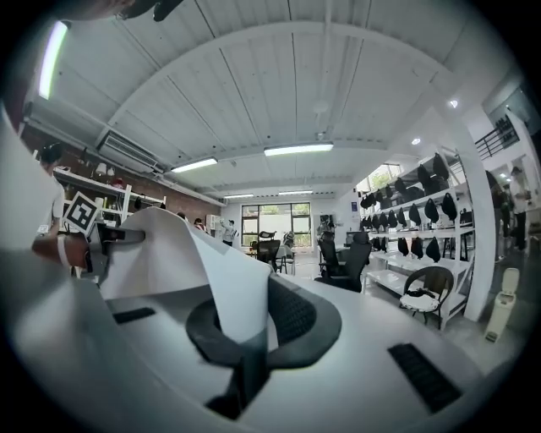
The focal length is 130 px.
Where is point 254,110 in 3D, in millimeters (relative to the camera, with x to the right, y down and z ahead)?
(-221, -1509, 1600)

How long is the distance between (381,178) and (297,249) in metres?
5.402

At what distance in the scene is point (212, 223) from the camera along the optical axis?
534.1 cm

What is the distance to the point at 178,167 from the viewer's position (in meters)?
2.374

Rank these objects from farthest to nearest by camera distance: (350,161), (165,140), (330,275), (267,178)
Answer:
1. (267,178)
2. (350,161)
3. (165,140)
4. (330,275)

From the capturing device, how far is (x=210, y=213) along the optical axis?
5.602 metres

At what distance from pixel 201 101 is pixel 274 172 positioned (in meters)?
2.587

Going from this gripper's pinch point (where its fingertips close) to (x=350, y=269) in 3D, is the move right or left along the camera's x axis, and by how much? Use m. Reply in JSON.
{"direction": "right", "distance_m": 1.089}

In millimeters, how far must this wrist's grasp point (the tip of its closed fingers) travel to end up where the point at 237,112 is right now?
2216

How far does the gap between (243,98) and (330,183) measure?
3.502 m

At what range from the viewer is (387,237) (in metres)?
1.646

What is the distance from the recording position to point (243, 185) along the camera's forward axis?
443.0cm

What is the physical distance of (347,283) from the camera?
46.44 inches

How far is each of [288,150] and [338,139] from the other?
111.5cm

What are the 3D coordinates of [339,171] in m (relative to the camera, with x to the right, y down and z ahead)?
(2.104, -1.228, 3.487)

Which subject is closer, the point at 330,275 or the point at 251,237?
the point at 330,275

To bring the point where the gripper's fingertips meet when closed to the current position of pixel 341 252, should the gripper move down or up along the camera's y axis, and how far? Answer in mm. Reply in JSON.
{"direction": "down", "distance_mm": 757}

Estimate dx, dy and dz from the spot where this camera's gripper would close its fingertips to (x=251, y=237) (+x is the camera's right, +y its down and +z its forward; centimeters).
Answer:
(-78.3, 104.3, 531.2)

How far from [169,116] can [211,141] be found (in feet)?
3.006

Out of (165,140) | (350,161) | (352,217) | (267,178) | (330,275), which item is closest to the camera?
(330,275)

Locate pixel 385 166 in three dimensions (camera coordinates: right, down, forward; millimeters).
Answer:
(6254, -2462, 5251)

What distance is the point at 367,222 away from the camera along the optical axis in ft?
7.345

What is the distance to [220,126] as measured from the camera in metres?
1.862

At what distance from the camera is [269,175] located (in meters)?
3.864

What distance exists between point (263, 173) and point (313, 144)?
207.7cm

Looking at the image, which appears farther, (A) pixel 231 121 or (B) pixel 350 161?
(B) pixel 350 161

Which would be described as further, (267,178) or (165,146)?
(267,178)
